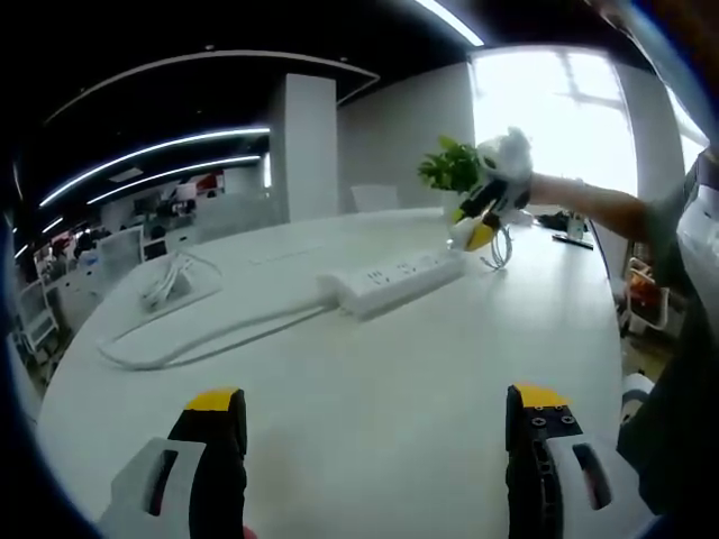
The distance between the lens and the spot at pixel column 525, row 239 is 0.571m.
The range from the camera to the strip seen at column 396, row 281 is 0.251m.
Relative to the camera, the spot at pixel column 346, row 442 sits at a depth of 0.101m.
